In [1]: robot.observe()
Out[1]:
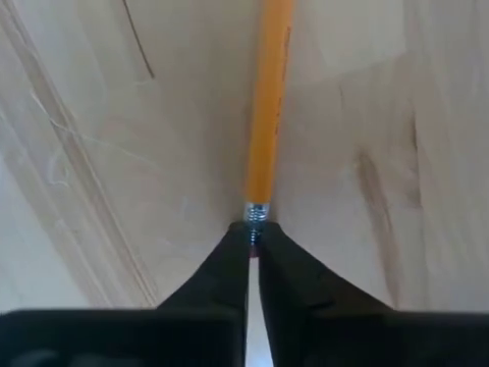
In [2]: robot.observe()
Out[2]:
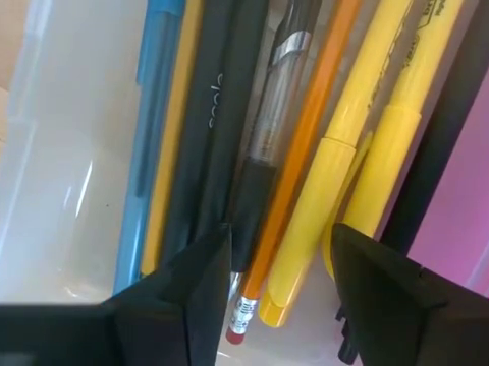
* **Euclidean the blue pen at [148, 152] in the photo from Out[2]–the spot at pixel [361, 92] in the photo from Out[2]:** 2.7 inches
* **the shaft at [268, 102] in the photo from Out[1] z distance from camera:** 3.5 inches
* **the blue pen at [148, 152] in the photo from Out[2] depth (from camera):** 4.2 inches
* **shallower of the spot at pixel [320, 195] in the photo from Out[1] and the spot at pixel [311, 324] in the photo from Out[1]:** the spot at pixel [311, 324] in the photo from Out[1]
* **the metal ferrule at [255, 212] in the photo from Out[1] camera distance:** 4.0 inches
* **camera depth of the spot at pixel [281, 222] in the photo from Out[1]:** 4.1 inches
